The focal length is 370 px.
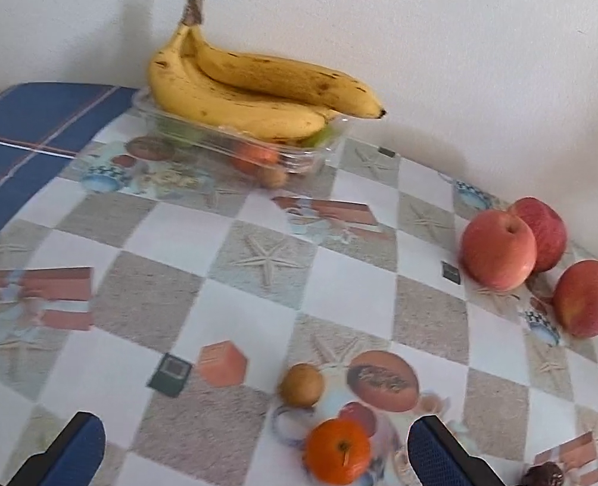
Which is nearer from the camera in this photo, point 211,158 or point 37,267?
point 37,267

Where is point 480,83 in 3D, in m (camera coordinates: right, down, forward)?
(0.206, -0.186, 0.350)

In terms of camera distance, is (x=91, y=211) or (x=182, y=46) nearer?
(x=91, y=211)

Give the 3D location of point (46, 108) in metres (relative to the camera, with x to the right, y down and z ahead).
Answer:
(-0.322, -0.198, 0.380)

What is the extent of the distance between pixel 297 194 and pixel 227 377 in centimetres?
18.5

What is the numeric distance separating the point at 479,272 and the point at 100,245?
0.316 meters

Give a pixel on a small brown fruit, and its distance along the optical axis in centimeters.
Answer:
[301,385], 19.0 centimeters

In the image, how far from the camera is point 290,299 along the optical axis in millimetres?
252

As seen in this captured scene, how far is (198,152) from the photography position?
357 mm

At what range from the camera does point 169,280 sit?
240 millimetres

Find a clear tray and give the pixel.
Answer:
(295, 160)

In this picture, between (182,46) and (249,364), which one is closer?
(249,364)

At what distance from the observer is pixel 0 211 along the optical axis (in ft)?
0.828

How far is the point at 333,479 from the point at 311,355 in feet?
0.274

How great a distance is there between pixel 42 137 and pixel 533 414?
1.838ft

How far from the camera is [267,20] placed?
0.354 meters

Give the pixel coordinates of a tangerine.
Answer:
(337, 452)

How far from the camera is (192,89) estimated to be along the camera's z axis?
0.298 metres

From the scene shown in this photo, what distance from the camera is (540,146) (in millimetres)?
370

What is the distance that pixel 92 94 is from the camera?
0.412m
